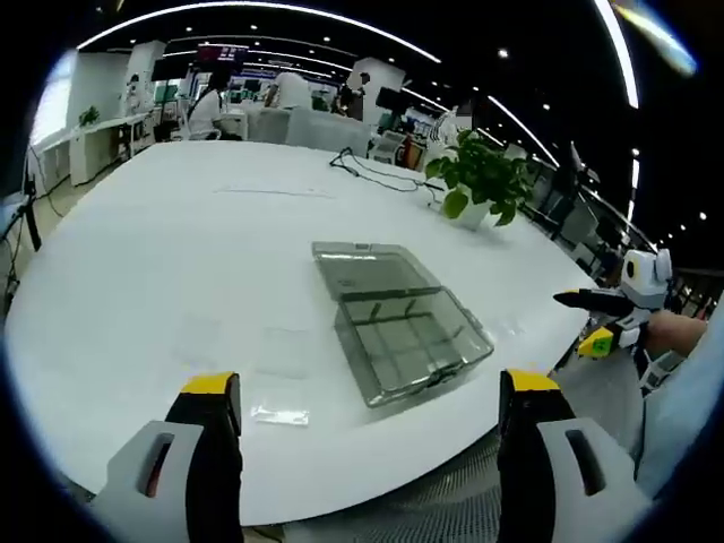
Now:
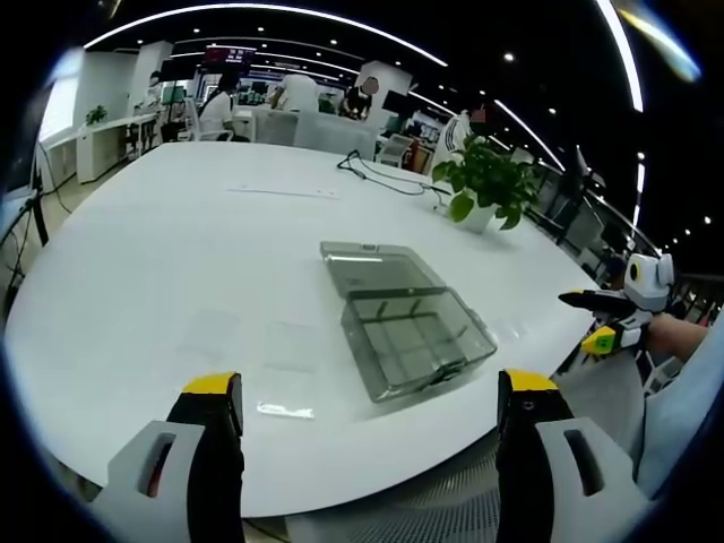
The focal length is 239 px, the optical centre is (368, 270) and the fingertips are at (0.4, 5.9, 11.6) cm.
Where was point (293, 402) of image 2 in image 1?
[287, 408]
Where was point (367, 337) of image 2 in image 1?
[360, 340]
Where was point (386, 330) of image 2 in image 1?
[380, 332]
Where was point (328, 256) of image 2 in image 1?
[320, 256]
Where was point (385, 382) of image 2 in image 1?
[378, 387]
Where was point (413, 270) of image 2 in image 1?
[407, 270]
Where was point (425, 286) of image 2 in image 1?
[420, 286]
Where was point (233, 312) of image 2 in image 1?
[225, 316]
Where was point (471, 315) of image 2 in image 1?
[466, 315]
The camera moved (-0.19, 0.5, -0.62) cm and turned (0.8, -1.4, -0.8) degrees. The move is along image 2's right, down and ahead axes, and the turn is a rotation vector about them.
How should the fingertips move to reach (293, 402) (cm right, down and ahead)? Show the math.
Match in image 1: (287, 408)
Lens distortion: too large to triangulate
Depth by eye ≈ 18.2 cm
Right of the camera ≈ -6.6 cm
Down from the camera ≈ 11.8 cm
From the fingertips = (right, down, depth) - fingertips = (-6.6, 11.8, 18.2) - (0.4, 5.9, 11.6) = (-7.0, 5.9, 6.6) cm
Between the fingers? no
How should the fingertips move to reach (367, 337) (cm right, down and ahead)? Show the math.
Match in image 1: (360, 340)
Lens distortion: small
Corrected for the turn = (360, 340) rotated by (-0.8, 1.4, 0.8) degrees = (365, 344)
Parallax in y = 344 - 337 = 7 px, too small to triangulate
Depth by eye ≈ 21.1 cm
Right of the camera ≈ -0.1 cm
Down from the camera ≈ 6.1 cm
From the fingertips = (right, down, depth) - fingertips = (-0.1, 6.1, 21.1) - (0.4, 5.9, 11.6) = (-0.5, 0.2, 9.5) cm
Between the fingers? no
